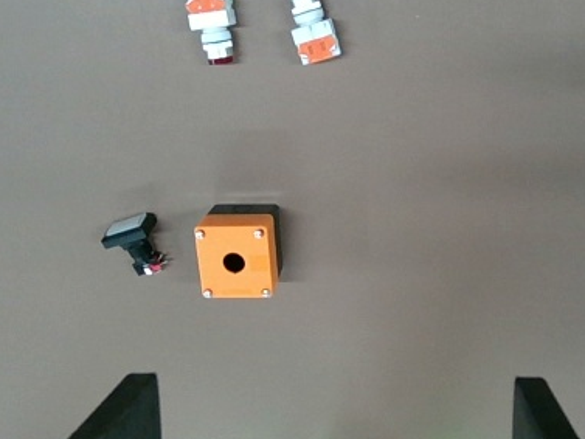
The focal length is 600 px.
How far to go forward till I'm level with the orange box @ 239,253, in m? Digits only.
0.419
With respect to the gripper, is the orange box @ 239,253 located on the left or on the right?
left
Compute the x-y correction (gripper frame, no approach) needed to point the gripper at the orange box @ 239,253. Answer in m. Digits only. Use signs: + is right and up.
-0.121, -0.043
